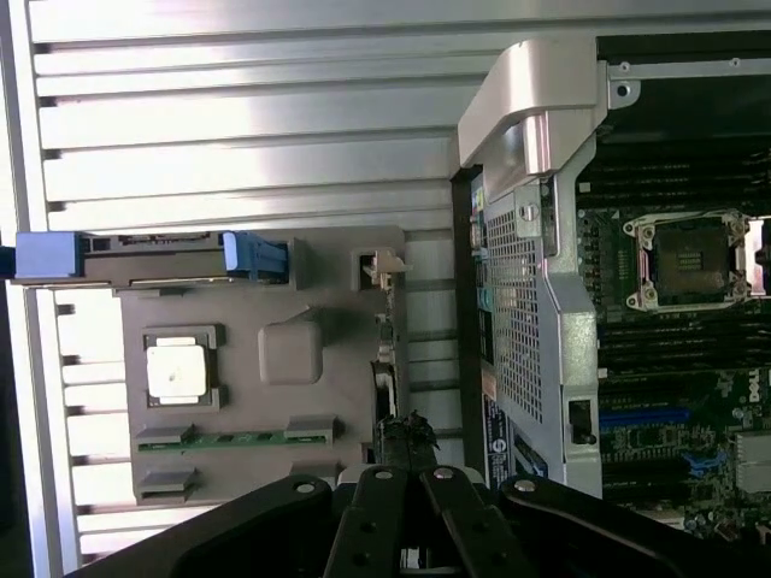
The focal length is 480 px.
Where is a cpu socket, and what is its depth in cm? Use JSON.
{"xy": [694, 255], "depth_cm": 35.6}
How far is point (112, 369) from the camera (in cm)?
36.7
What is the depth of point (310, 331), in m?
0.226
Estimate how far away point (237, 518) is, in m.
0.089
